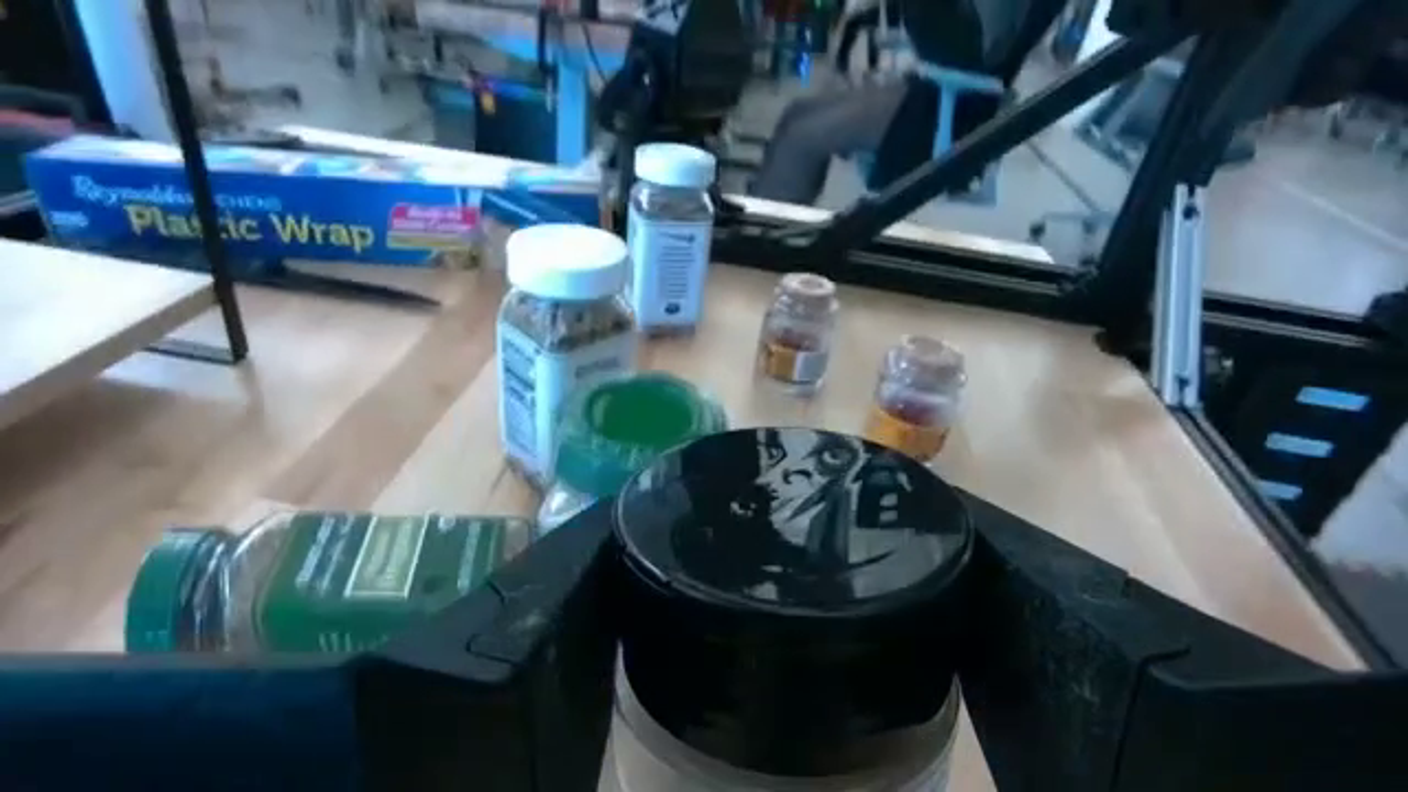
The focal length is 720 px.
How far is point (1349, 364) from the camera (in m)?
0.534
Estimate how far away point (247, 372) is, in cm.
35.8
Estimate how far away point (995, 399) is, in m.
0.434
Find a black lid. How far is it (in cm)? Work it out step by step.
Pixel: (795, 535)
Edges: (623, 601), (955, 601)
Apparent size = 955 − 623 = 332 px
Actual size ≈ 3.7 cm
Depth = focal length × actual size ÷ apparent size = 720 × 3.7 ÷ 332 = 8.0 cm
